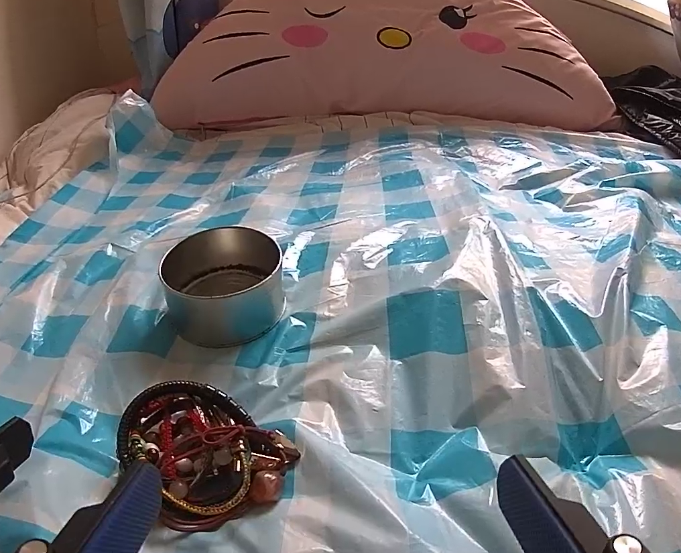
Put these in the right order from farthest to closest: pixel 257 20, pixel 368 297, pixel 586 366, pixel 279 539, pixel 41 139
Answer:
pixel 257 20
pixel 41 139
pixel 368 297
pixel 586 366
pixel 279 539

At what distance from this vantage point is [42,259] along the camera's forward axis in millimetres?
420

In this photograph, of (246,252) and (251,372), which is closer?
(251,372)

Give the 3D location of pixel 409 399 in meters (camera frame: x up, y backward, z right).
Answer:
(-0.075, -0.245, 0.044)

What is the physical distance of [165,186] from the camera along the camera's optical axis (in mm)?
654

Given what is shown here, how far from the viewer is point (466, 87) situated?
2.652ft

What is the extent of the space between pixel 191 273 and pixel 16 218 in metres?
0.431

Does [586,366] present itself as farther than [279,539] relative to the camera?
Yes

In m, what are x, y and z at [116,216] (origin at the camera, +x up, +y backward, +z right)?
(0.102, -0.553, -0.333)

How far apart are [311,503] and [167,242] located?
1.130 ft

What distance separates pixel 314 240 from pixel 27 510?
34.8 cm

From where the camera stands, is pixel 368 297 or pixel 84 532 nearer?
pixel 84 532

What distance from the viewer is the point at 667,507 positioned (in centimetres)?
14.3

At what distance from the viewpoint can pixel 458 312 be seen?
0.289m

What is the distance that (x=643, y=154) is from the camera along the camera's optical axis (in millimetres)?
652

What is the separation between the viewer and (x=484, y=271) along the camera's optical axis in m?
0.322

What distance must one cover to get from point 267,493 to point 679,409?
0.256 m

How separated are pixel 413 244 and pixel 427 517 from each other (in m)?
0.273

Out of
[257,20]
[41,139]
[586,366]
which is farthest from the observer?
[257,20]

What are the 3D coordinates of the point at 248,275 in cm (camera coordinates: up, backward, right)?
(0.2, -35.2, -7.9)

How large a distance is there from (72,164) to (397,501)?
786 mm

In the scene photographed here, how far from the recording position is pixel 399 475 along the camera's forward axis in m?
0.201

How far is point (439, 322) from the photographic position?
11.23 inches
